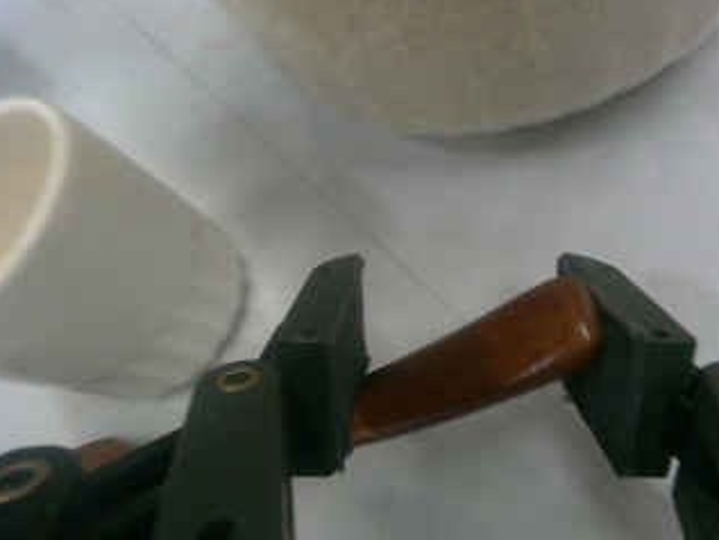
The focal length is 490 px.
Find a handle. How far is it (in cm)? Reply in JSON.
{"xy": [536, 339], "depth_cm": 8.1}
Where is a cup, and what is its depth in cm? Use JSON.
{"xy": [91, 282], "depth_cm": 10.7}
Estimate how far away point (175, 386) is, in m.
0.15
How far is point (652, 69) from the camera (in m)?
0.12
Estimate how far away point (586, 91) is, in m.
0.12
